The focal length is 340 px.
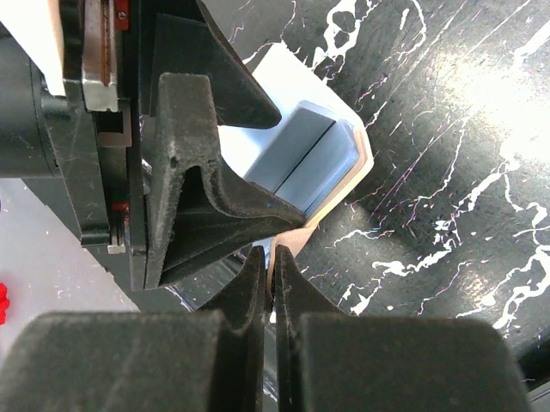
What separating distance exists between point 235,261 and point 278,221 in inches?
5.69

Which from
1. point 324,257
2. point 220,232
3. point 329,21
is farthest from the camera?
point 324,257

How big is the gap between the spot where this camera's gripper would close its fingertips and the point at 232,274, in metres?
0.15

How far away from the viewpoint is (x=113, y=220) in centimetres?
13.1

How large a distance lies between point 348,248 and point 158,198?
7.03 inches

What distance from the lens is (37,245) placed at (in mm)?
409

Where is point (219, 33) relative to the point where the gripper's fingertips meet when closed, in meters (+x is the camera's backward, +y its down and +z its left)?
(-0.002, -0.099, 0.024)

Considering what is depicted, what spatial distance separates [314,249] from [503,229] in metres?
0.12

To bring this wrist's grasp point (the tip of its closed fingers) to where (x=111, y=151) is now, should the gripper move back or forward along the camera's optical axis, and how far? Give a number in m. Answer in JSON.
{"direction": "back", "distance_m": 0.041}

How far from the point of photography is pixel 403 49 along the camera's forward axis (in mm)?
199

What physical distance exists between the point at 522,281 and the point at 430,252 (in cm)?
5.2

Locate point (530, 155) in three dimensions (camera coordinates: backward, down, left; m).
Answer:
(-0.183, -0.029, -0.140)

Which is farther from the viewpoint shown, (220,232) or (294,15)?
(294,15)

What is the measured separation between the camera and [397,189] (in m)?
0.22

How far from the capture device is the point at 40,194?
0.38 meters

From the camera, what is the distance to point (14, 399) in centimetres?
2.9

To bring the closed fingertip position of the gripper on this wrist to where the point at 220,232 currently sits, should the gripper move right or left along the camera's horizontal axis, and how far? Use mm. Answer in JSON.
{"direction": "left", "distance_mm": 21}

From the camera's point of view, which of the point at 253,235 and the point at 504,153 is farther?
the point at 504,153

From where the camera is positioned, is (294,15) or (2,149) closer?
(2,149)

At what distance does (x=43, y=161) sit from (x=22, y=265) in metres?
0.43

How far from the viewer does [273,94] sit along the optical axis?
0.731 feet

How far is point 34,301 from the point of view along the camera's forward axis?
0.44 m

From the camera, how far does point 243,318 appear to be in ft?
0.24

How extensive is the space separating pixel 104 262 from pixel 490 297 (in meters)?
0.35

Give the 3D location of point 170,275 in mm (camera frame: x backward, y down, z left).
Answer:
(-143, 28, 45)

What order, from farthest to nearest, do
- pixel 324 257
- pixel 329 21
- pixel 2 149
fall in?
pixel 324 257
pixel 329 21
pixel 2 149

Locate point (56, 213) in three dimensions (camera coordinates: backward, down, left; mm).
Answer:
(-378, 4, 248)
